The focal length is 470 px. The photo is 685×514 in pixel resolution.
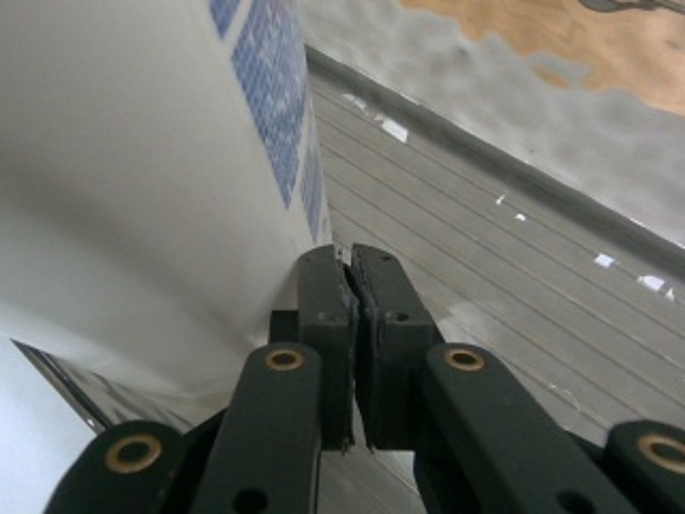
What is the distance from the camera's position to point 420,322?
0.260 ft

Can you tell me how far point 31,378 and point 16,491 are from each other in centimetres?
3.7

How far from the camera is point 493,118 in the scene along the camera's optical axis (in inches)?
7.10

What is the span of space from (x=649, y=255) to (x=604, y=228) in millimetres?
16

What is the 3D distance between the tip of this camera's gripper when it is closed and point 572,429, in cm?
9.1

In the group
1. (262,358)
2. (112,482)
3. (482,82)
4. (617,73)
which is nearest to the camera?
(112,482)

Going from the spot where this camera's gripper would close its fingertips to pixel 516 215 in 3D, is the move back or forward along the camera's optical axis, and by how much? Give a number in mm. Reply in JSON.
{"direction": "forward", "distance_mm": 64}

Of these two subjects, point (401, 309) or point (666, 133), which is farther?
point (666, 133)

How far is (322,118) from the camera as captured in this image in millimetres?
198

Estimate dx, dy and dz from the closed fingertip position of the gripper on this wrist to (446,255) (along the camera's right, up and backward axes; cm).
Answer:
(3.8, 0.7, -5.8)

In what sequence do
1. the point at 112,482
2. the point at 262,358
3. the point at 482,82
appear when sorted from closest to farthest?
1. the point at 112,482
2. the point at 262,358
3. the point at 482,82

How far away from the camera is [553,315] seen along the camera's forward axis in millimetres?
162

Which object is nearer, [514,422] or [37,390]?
[514,422]

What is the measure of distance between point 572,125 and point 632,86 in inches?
0.95

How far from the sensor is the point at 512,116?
0.17 m

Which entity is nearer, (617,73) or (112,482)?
(112,482)

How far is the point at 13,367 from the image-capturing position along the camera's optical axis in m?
0.16

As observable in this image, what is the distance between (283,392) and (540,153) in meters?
0.15

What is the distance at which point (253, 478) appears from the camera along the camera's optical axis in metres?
0.05

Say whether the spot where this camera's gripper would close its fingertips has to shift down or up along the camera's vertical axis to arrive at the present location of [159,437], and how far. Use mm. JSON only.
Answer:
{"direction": "down", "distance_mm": 17}

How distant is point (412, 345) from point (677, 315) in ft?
0.42

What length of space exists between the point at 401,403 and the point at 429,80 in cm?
14.5

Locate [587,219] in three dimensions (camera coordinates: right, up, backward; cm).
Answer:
(8.7, 1.3, -17.5)

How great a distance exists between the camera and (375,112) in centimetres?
19.8

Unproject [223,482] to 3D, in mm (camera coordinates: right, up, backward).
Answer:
(-13, -24, -49)

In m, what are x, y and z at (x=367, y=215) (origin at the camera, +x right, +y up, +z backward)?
(0.009, 0.016, -0.179)

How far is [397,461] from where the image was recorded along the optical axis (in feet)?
0.47
